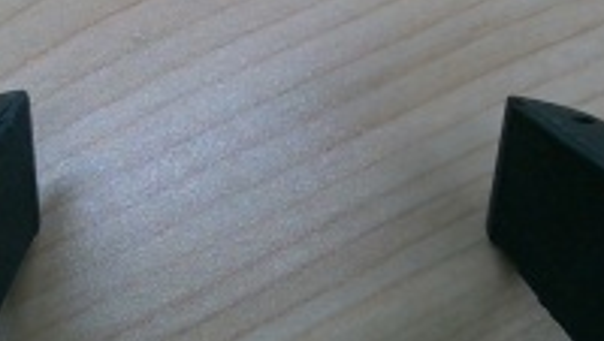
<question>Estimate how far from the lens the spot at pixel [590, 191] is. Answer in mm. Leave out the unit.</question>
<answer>78</answer>
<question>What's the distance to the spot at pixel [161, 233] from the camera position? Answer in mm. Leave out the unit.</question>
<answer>104</answer>
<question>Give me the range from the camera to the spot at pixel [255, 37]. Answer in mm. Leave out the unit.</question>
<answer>121</answer>
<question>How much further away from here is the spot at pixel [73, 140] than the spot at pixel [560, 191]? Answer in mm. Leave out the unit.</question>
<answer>25</answer>
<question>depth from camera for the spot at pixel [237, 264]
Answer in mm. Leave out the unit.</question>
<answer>104</answer>
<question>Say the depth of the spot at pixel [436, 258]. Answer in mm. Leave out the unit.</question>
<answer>110</answer>
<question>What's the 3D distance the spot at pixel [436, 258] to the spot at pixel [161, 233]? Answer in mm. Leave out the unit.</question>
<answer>44</answer>
